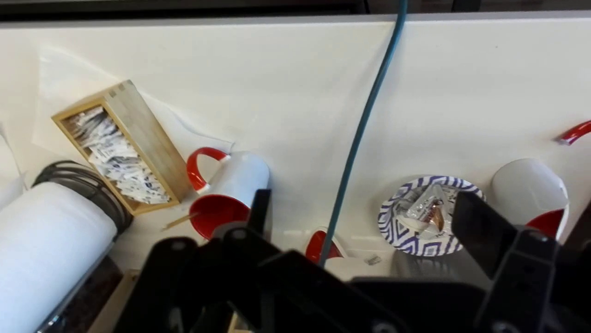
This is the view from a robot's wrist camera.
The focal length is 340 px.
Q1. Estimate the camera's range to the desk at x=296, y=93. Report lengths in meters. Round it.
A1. Roughly 0.43 m.

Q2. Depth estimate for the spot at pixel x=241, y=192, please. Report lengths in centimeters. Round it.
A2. Roughly 41 cm.

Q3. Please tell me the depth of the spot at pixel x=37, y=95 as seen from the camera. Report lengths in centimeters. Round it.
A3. Roughly 48 cm.

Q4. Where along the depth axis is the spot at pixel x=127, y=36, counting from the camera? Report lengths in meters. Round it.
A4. Roughly 0.42 m.

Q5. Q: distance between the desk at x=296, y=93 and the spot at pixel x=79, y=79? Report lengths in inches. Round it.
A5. Roughly 12 in.

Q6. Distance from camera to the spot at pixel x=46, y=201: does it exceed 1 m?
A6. No.

